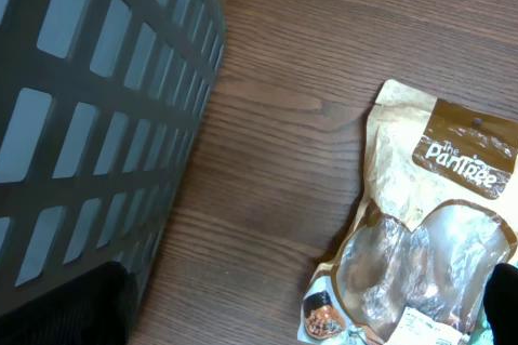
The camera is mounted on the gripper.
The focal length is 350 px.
Q1. What is the projected distance from the fingertips to the label located at (x=468, y=145) along the approach direction (centimeters)? Just the number.
A1. 16.9

Q2. left/right distance from the fingertips to the label located at (x=468, y=145)
Answer in centimeters. Just the number. Count left as positive.
A2. -12.8

